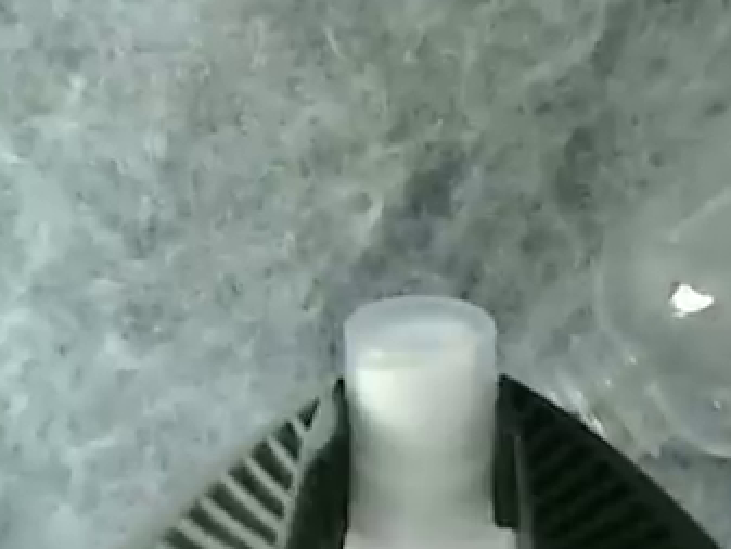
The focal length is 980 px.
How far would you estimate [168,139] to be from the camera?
0.15m

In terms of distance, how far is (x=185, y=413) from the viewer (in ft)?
0.52

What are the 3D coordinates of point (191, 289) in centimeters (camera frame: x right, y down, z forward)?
(-2.7, 0.2, 15.6)

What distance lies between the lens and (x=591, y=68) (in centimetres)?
14.1

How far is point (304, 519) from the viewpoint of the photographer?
10.6cm

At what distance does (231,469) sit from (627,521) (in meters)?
0.04

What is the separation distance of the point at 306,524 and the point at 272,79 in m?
0.07

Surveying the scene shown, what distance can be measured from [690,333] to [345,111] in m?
0.06

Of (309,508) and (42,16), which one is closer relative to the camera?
(309,508)

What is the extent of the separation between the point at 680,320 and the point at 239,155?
71mm

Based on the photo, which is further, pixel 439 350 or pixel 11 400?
pixel 11 400

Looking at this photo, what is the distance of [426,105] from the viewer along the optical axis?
0.14 metres

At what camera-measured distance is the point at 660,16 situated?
138 millimetres

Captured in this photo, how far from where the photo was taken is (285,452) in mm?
116

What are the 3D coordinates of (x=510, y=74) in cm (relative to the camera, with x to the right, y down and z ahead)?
(2.1, -2.9, 14.3)

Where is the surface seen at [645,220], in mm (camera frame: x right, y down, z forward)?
(41, -8, 142)

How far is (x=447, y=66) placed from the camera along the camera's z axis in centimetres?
14.4

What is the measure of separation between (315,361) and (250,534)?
0.05 m

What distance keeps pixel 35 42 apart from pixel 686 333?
0.11 metres

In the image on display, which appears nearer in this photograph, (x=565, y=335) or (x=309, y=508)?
(x=309, y=508)

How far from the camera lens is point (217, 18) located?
0.15 meters
